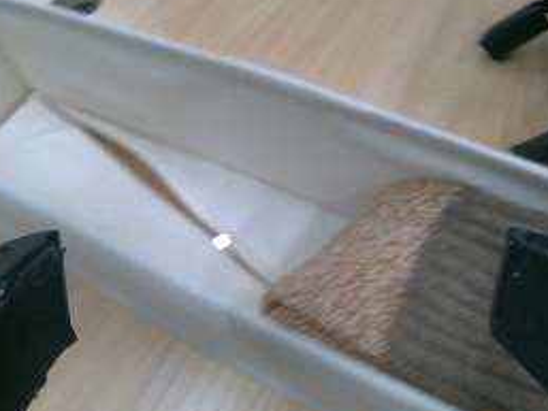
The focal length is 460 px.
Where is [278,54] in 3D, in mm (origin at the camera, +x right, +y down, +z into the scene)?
(2, -116, 363)

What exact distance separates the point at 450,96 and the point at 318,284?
19.6 centimetres

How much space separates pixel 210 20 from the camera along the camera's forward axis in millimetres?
387

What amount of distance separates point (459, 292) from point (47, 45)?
26.2cm

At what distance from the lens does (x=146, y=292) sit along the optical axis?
21.2cm

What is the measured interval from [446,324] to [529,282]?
0.330 ft

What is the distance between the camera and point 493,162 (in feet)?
0.629

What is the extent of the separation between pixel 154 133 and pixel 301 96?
0.128 m

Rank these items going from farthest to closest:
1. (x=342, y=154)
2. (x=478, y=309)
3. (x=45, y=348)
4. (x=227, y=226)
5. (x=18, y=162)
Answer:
(x=18, y=162) > (x=227, y=226) > (x=342, y=154) > (x=478, y=309) > (x=45, y=348)

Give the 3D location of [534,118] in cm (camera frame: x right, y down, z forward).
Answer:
(16.9, -5.7, 32.1)

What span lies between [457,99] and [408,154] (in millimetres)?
147

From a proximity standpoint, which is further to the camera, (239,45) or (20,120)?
(239,45)

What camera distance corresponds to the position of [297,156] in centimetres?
25.1

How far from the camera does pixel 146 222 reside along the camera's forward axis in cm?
27.5

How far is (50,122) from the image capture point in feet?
1.043

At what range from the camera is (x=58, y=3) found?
1.368ft

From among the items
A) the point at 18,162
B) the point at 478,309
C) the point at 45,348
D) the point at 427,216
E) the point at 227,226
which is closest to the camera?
the point at 45,348

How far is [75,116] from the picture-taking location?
0.317 meters

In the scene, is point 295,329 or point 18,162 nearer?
point 295,329

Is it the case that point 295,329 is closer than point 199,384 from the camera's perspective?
Yes

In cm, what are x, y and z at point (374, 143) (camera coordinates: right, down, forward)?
(4.4, -2.8, 21.5)

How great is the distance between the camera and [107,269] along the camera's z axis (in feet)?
0.692

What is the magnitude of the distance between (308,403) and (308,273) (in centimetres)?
7.3
